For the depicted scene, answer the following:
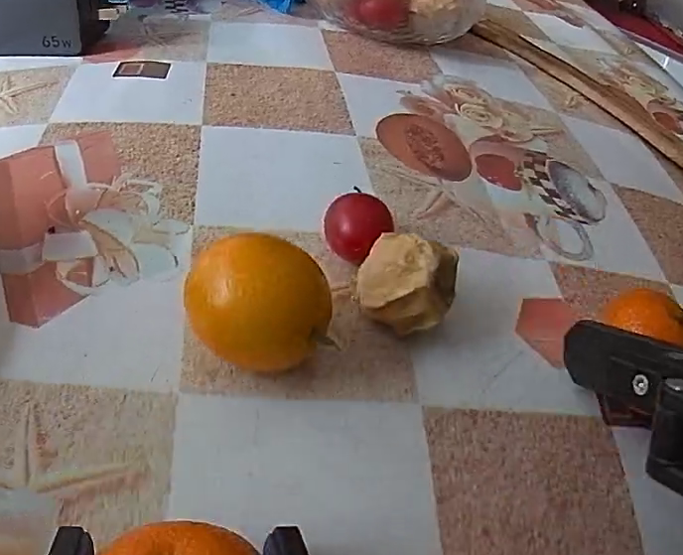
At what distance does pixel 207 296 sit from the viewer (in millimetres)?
137

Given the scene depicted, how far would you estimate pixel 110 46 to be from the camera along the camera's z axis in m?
0.29

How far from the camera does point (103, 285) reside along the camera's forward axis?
0.539 ft

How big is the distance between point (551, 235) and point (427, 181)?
0.171 feet

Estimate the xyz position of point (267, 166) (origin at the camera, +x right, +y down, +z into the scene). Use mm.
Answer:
(-26, -41, 221)

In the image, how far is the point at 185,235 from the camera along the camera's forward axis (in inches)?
7.34

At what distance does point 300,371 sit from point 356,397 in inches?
0.63

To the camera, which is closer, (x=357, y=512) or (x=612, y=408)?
(x=357, y=512)

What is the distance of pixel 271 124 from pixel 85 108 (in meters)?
0.08

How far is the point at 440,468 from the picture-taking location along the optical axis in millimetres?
144

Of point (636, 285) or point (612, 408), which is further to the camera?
point (636, 285)

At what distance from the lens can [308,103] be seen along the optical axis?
0.26 metres

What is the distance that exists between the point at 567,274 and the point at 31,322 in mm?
178

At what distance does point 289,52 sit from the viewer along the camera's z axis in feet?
1.00

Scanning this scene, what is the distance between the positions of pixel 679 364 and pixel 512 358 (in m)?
0.06

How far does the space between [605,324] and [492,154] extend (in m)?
0.12

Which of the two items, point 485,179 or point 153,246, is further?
point 485,179

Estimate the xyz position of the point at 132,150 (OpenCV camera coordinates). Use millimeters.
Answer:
(-75, -49, 217)

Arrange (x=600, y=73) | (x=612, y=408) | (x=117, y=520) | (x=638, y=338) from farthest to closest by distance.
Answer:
1. (x=600, y=73)
2. (x=612, y=408)
3. (x=638, y=338)
4. (x=117, y=520)

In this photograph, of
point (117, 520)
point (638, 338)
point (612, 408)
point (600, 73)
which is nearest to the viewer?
point (117, 520)

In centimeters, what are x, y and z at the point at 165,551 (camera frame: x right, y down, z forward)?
(-2.7, 4.3, 8.7)

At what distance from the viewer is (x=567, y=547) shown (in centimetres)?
13.5

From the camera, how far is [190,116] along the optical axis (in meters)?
0.24
